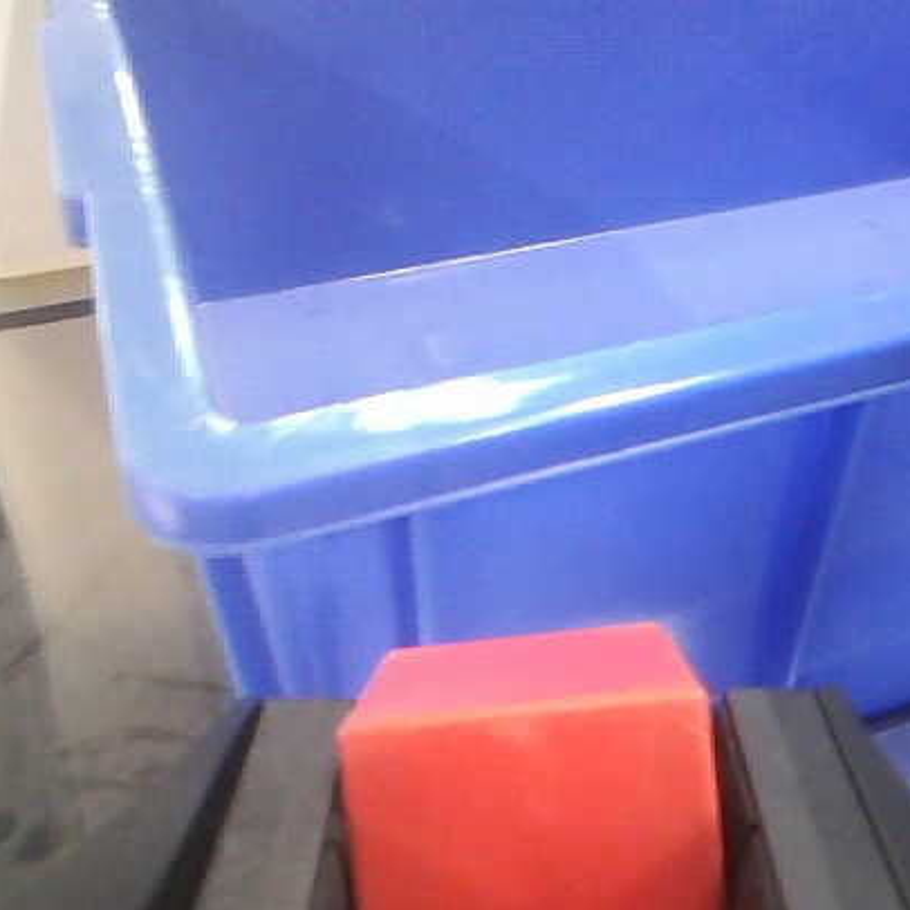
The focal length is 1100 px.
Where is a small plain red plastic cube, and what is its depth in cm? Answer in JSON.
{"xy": [532, 794], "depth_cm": 9.9}
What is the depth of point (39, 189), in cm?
51.2
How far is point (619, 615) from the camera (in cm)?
26.8
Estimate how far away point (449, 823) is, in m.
0.099
